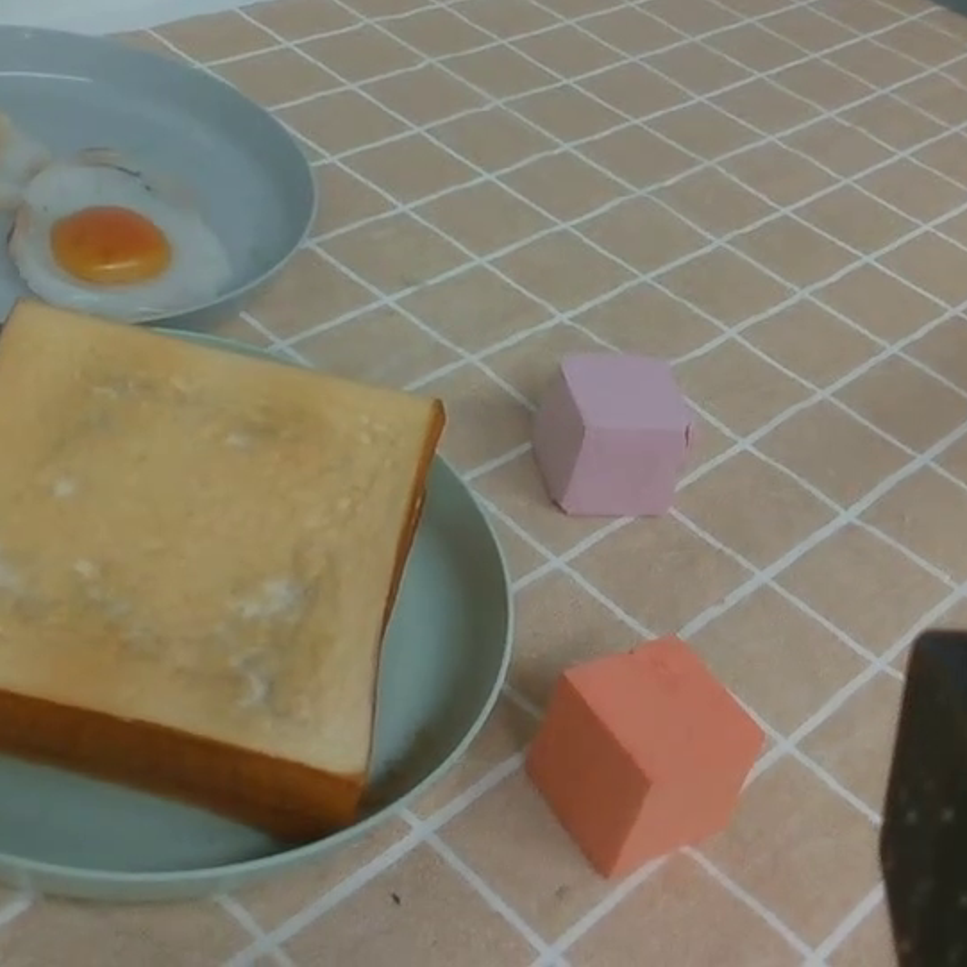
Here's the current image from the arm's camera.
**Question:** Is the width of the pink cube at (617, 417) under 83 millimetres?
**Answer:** yes

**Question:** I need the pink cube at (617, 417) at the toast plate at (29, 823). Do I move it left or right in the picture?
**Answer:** left

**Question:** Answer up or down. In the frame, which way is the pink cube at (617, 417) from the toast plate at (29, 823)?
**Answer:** up

